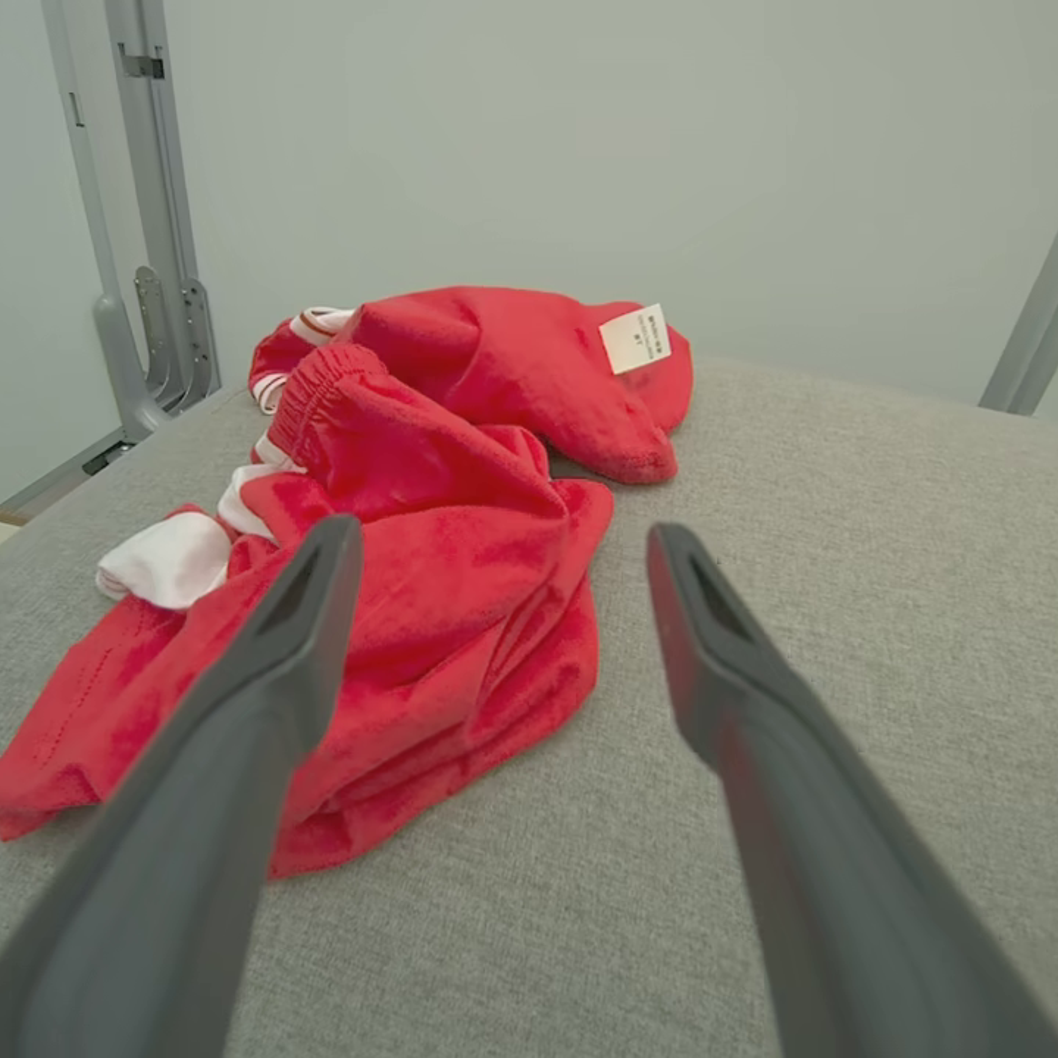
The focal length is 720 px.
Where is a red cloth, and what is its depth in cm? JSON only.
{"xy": [498, 350], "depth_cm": 28.6}
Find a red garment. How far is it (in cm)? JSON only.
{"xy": [472, 663], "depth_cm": 19.2}
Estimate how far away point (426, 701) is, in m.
0.18
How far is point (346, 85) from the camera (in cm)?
73.5
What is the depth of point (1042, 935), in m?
0.18
